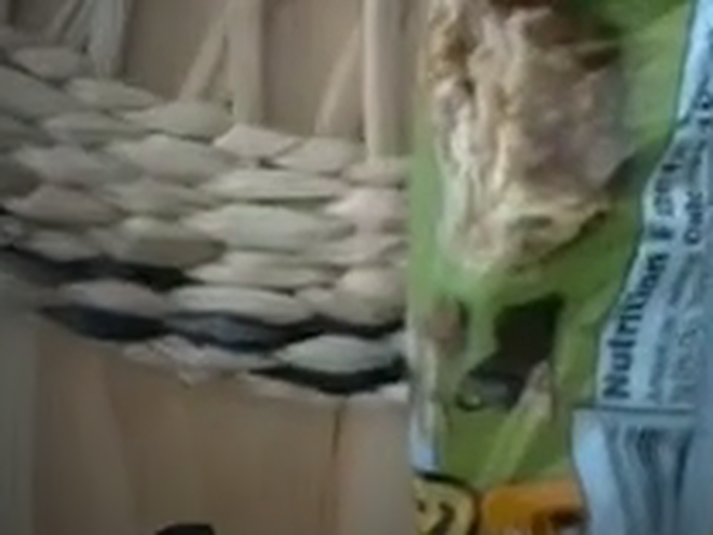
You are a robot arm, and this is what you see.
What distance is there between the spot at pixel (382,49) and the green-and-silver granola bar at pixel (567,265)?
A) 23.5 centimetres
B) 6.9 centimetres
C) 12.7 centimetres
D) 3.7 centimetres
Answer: D
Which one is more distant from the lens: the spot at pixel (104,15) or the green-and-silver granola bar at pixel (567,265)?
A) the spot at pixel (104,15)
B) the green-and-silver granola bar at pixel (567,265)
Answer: A
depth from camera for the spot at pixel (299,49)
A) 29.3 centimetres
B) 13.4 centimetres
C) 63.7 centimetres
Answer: B
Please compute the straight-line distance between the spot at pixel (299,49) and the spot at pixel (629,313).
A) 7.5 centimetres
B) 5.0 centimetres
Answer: B
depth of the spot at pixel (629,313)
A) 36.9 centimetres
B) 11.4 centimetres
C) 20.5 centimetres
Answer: B
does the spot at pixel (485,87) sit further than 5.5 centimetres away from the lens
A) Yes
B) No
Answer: A
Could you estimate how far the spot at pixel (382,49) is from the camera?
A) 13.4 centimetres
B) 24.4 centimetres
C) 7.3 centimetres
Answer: A
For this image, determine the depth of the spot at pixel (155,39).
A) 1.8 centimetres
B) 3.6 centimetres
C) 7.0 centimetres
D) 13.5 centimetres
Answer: D
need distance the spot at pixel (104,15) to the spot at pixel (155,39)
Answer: 0.6 centimetres
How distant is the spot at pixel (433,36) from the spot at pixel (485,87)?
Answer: 1.1 centimetres
